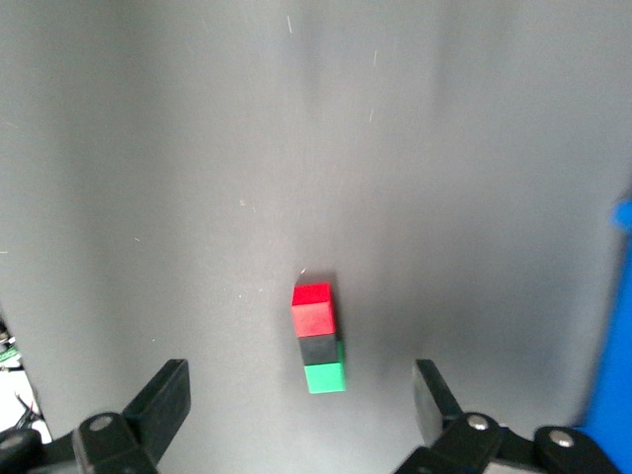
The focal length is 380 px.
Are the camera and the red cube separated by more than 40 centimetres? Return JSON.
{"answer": false}
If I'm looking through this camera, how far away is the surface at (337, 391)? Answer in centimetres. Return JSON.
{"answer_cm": 40.6}
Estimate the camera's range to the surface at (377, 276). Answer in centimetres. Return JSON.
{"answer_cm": 36.0}
